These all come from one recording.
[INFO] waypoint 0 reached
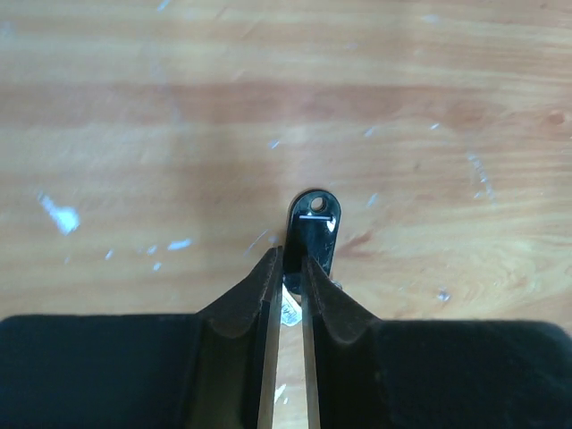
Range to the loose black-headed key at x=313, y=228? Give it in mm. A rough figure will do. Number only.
148

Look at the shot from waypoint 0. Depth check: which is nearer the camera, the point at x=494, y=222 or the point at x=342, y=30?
point at x=342, y=30

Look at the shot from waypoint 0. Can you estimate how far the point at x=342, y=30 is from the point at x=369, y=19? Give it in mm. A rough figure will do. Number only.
11

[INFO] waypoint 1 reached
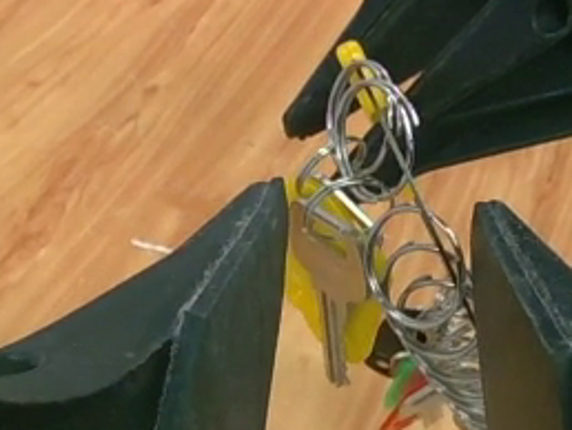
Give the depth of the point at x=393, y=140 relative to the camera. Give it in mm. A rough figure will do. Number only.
171

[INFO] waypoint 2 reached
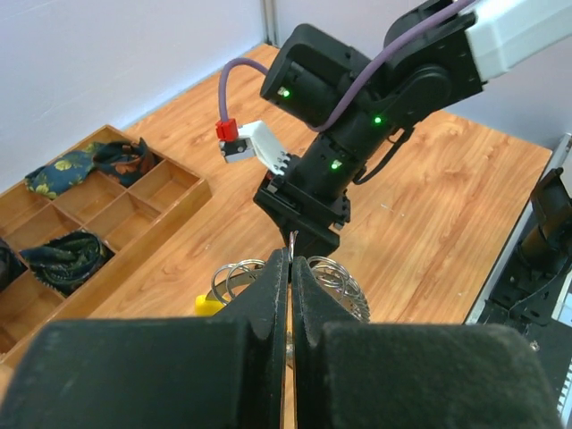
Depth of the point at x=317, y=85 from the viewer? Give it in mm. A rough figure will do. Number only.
292

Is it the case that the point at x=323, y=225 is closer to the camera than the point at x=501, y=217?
yes

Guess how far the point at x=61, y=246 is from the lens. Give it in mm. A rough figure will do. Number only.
465

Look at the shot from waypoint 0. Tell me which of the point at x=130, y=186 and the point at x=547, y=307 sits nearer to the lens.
point at x=130, y=186

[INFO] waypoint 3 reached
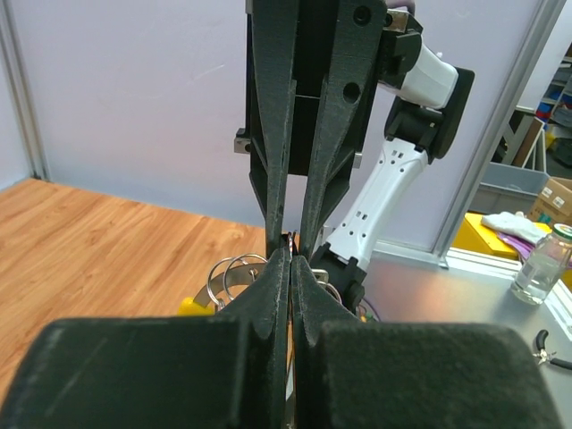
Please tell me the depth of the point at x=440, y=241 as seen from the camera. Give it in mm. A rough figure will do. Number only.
812

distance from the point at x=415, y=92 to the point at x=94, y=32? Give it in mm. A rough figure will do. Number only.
676

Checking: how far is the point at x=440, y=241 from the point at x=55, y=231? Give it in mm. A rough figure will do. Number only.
827

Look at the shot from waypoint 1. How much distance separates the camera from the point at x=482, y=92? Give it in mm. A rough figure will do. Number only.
211

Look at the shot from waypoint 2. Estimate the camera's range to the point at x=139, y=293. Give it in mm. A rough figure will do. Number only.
493

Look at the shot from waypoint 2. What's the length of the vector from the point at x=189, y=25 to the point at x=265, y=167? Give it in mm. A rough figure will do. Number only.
389

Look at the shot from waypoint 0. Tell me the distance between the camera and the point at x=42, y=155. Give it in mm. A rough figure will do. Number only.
116

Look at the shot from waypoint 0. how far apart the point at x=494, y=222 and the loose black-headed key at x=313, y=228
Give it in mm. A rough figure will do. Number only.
96

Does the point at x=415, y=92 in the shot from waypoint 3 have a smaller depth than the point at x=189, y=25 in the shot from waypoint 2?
yes

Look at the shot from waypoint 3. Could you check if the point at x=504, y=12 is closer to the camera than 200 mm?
no

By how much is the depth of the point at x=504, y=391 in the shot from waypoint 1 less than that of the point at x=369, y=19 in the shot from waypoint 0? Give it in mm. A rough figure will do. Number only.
21

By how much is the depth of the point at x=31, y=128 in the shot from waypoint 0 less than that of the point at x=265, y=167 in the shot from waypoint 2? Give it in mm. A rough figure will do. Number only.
520

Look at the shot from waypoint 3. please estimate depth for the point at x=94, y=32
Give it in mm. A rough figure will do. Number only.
712

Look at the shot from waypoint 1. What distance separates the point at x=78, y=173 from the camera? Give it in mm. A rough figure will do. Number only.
607

